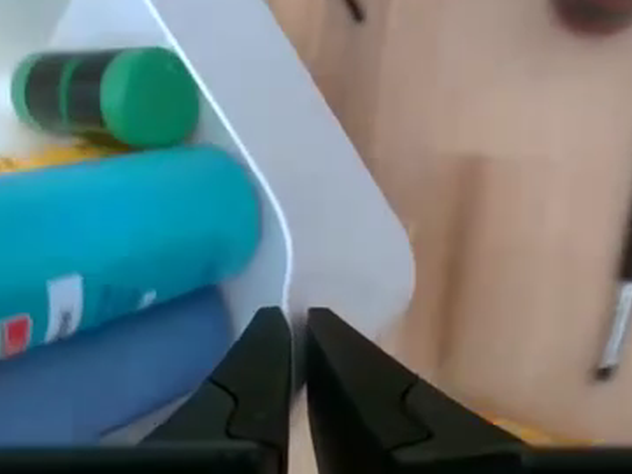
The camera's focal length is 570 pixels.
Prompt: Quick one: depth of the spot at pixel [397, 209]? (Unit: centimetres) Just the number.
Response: 23.1

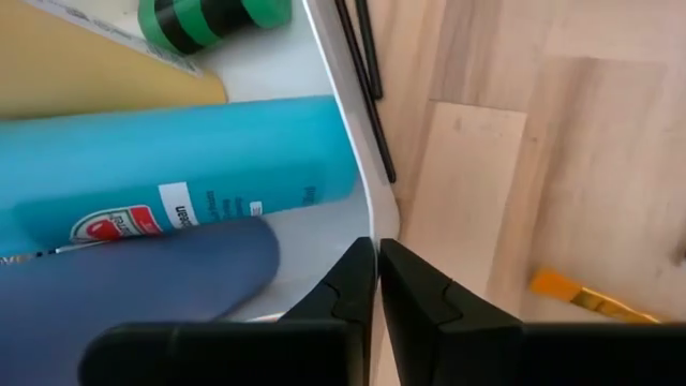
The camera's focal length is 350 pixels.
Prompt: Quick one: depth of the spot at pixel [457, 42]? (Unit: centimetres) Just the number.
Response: 16.1

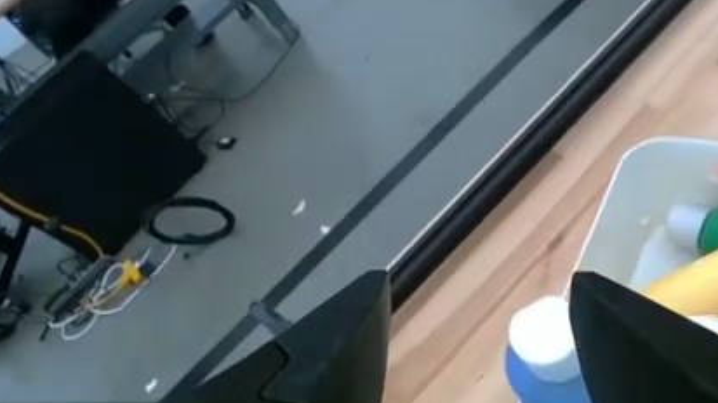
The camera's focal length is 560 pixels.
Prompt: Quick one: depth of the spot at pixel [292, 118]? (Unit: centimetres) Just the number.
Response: 231.7

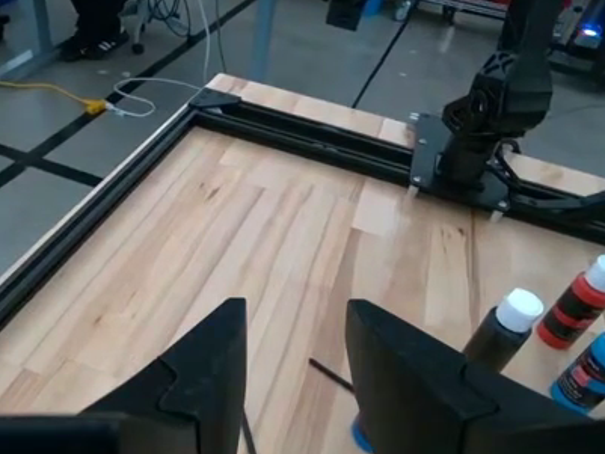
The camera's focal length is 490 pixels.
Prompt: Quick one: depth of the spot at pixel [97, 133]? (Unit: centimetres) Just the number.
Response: 210.7

